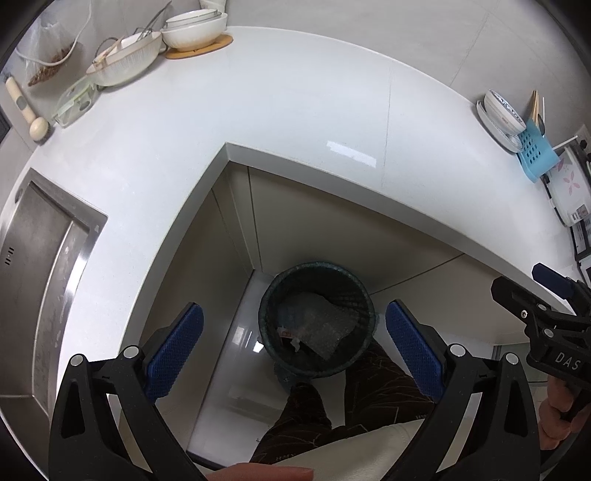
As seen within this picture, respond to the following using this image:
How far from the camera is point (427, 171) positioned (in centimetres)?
27.9

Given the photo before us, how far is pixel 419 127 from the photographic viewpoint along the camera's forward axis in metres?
0.319

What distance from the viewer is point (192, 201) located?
0.794 ft

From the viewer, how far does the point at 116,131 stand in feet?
0.861

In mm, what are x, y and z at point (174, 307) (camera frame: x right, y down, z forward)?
(-194, 104, 324)

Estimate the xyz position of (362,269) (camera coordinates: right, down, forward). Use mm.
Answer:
(172, 65, 541)

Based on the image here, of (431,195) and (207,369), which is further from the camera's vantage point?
(207,369)

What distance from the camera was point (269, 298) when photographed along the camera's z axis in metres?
0.513

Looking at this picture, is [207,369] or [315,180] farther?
[207,369]

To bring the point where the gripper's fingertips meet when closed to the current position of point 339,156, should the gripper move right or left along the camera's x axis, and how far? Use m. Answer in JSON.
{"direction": "right", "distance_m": 0.058}

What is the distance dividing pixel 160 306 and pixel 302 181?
0.265m

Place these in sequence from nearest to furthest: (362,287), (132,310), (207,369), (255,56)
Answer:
(132,310)
(255,56)
(362,287)
(207,369)

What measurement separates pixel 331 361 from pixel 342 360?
0.112 feet

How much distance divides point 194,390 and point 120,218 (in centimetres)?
65.2

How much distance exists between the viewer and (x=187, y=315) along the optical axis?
3.71 inches

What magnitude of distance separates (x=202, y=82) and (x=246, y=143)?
0.209 m

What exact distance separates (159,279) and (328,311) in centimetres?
50.2

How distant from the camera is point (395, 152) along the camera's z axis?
28.3cm

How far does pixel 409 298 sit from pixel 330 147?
0.528 m

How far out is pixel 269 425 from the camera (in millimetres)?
790

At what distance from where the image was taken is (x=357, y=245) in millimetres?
437

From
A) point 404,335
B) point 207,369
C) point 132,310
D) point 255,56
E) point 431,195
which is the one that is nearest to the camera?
point 404,335

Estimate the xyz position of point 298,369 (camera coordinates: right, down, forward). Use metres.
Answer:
(0.012, 0.283, 0.457)

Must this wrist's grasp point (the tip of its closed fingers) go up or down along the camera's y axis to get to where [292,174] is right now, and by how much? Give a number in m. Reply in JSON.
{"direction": "up", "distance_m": 0.122}

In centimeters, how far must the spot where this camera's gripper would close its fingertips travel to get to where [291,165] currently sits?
18.7

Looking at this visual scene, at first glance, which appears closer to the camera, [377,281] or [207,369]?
[377,281]

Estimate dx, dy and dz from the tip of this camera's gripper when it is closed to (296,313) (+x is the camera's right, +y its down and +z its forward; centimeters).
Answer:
(0.9, 17.4, 53.0)
